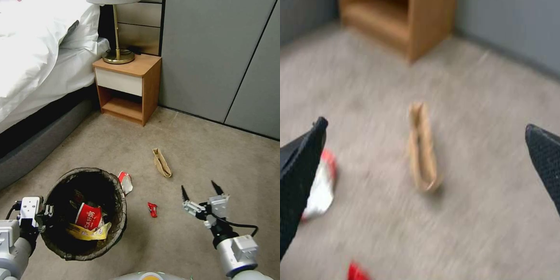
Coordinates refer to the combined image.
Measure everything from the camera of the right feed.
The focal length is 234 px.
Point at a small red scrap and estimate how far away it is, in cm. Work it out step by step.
Pixel: (358, 272)
Edge pixels: (347, 272), (367, 272)
Apparent size = 367 − 347 = 20 px
Actual size ≈ 3.5 cm
Distance = focal length × actual size / apparent size = 234 × 3.5 / 20 = 41.0 cm
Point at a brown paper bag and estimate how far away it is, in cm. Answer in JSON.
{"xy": [422, 148], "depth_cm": 53.4}
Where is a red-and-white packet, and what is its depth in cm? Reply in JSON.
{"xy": [319, 191], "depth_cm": 49.6}
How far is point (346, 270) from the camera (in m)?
0.42
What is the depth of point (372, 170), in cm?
56.1
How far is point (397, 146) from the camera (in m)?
0.61
